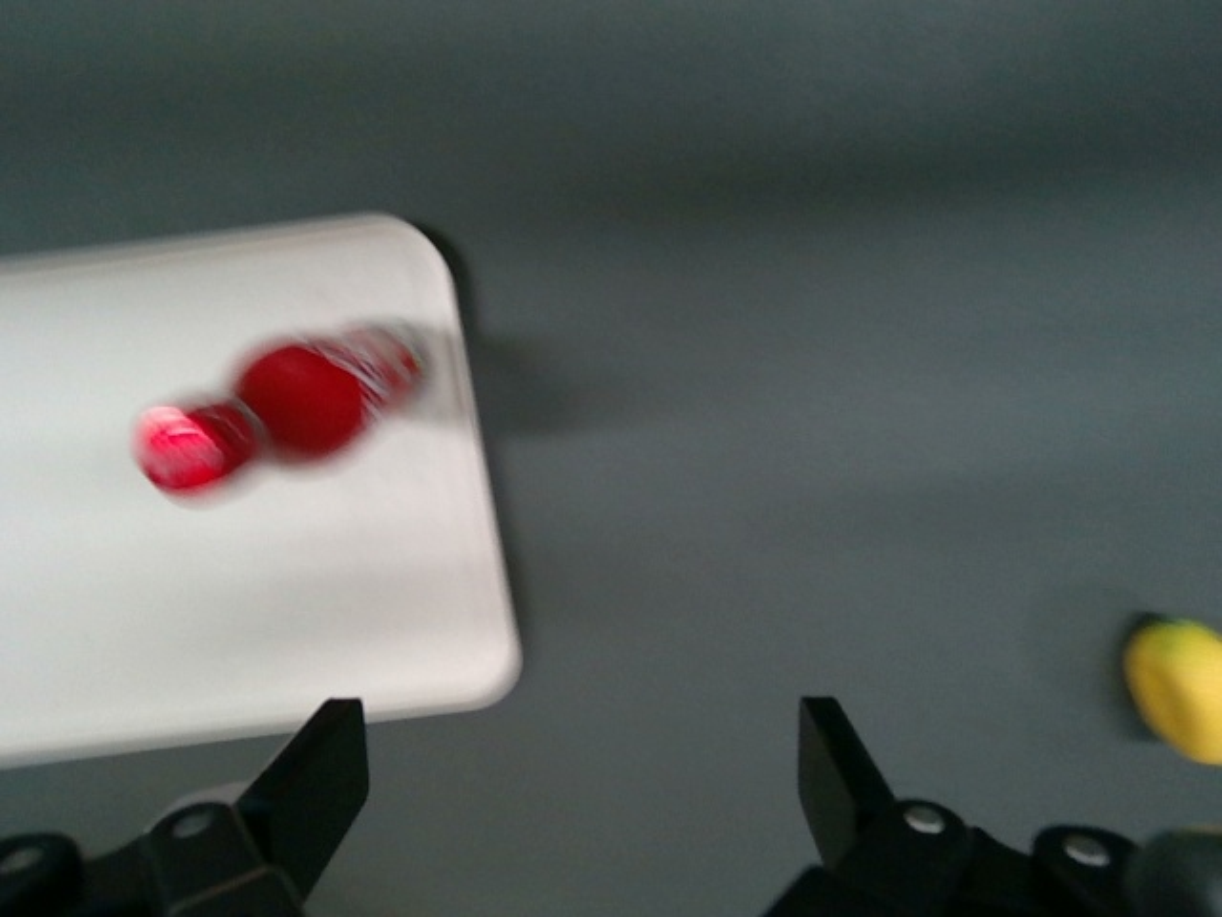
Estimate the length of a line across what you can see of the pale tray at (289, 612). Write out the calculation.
Actual size ≈ 27.5 cm
Edge pixels: (201, 238), (263, 732)
Size in pixels = √((263 − 201)² + (732 − 238)²) = 498 px
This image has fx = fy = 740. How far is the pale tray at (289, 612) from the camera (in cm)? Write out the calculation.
Depth = focal length × actual size ÷ size in pixels = 740 × 27.5 ÷ 498 = 40.9 cm
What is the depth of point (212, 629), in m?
0.41
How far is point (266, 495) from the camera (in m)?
0.39
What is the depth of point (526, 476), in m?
0.39
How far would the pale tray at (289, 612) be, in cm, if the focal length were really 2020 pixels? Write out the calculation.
Depth = focal length × actual size ÷ size in pixels = 2020 × 27.5 ÷ 498 = 111.5 cm
